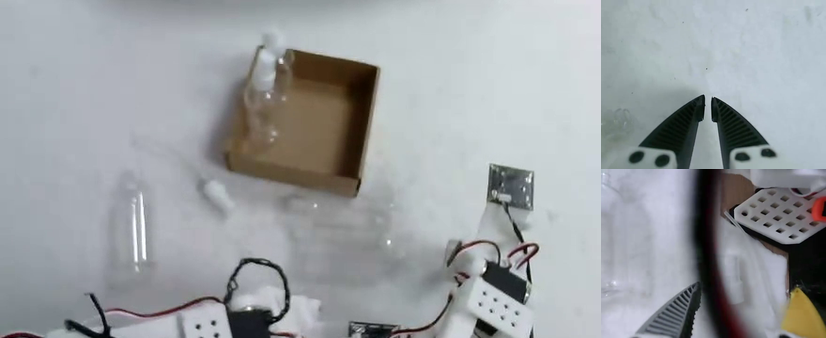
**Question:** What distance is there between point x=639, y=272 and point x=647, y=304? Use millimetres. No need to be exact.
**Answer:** 35mm

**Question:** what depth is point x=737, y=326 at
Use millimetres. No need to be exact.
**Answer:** 156mm

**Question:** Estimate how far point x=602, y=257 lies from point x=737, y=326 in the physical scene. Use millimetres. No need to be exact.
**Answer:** 156mm

